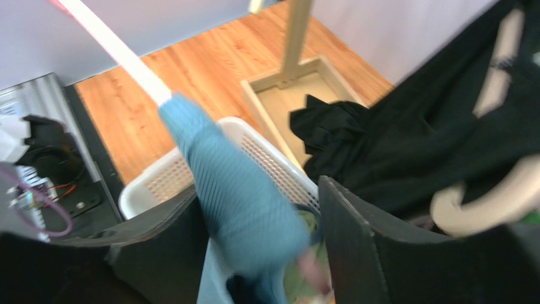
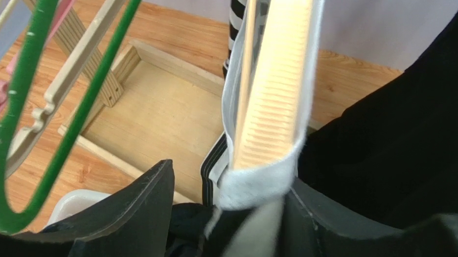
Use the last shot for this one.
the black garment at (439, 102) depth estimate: 24.7cm
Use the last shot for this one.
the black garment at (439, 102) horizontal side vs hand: right
